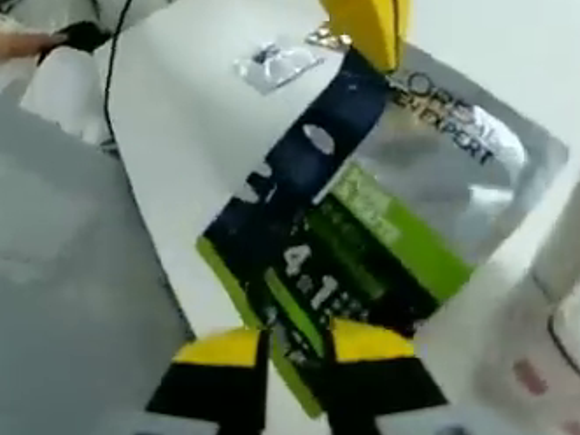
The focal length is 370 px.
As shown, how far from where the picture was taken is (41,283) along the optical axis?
172 millimetres

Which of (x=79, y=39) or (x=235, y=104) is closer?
(x=235, y=104)

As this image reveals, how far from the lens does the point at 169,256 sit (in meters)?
0.210

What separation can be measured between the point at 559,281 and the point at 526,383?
0.036 meters

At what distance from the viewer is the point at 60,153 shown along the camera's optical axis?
23.4cm

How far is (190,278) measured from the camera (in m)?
0.199

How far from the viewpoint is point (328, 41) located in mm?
288

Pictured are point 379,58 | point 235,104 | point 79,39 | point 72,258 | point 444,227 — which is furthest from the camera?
point 79,39

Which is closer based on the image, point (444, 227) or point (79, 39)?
point (444, 227)

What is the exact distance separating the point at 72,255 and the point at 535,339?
23.8 centimetres

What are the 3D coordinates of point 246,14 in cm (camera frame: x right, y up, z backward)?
(-4.9, 21.7, -35.4)

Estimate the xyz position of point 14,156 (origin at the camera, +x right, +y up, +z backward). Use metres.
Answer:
(-0.184, 0.032, -0.194)

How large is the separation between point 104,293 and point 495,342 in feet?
0.702

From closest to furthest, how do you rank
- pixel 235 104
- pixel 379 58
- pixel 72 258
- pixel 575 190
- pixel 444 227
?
pixel 575 190 → pixel 444 227 → pixel 379 58 → pixel 72 258 → pixel 235 104

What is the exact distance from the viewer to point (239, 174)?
0.756 ft

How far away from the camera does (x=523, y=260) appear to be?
15.5cm

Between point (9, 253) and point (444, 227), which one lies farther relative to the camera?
point (9, 253)

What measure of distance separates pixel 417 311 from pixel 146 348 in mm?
145

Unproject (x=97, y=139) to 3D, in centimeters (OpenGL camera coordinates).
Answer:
(-35.5, 13.1, -59.9)

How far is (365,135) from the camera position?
15.6 cm

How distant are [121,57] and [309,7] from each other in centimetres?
22.9

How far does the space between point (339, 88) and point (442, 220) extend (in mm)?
82

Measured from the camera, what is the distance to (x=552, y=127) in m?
0.189
